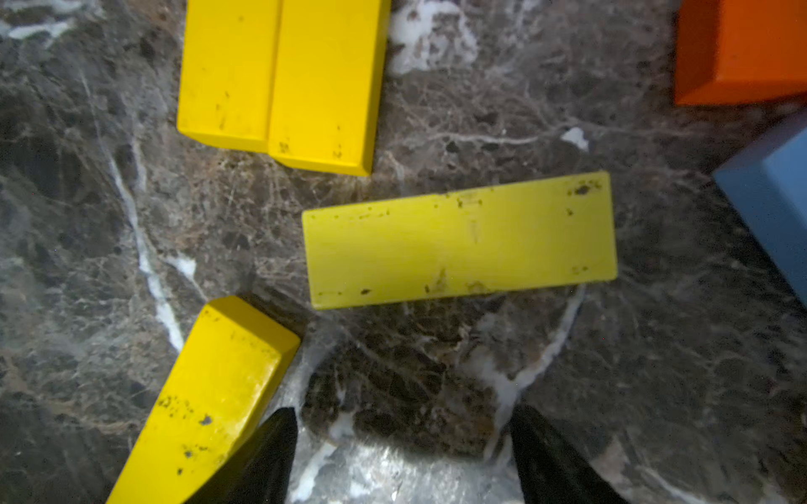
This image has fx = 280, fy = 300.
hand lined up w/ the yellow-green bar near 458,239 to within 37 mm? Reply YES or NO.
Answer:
NO
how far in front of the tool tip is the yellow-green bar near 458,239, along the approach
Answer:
14 mm
